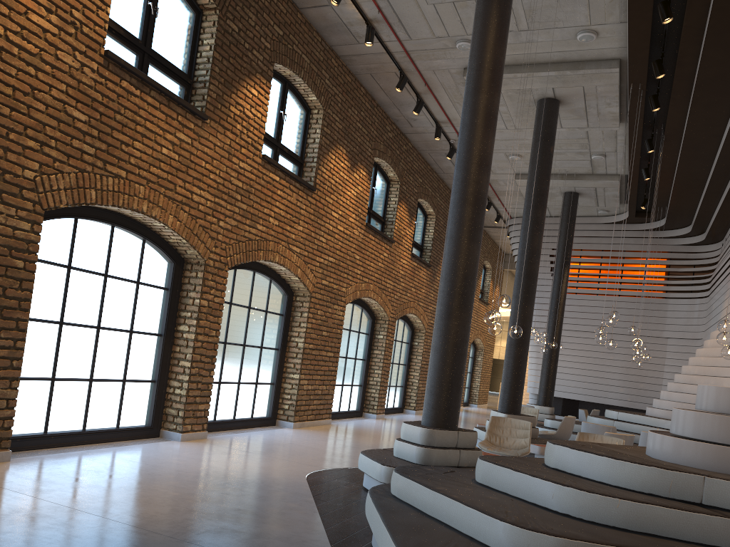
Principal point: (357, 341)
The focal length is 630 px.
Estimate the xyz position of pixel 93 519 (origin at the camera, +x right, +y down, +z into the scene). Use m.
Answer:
(-1.76, 1.19, 4.20)

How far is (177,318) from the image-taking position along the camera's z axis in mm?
7814

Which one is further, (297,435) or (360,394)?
(360,394)

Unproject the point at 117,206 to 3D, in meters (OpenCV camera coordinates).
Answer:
(-2.42, -1.36, 6.35)

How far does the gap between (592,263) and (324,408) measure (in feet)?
38.6

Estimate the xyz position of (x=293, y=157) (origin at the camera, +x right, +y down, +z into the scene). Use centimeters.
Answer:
(-100, -287, 979)

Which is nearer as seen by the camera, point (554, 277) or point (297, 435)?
point (297, 435)

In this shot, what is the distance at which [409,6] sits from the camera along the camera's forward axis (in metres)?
8.58

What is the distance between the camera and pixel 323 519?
4991mm

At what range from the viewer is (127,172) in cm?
641

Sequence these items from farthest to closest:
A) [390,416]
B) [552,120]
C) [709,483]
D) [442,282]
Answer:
[390,416], [552,120], [442,282], [709,483]

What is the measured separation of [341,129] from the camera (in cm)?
1067

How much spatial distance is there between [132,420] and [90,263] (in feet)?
6.38

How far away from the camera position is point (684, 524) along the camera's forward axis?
133 inches

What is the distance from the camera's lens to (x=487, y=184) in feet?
21.1

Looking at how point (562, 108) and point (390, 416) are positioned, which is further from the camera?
point (390, 416)

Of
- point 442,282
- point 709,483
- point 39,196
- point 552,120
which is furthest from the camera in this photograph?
point 552,120

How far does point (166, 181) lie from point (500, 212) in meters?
13.6

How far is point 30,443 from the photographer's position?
19.9ft

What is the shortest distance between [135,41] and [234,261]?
2778mm

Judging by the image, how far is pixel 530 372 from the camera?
19.1 m

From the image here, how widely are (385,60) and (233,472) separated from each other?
7.27m

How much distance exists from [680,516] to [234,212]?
6.40 meters
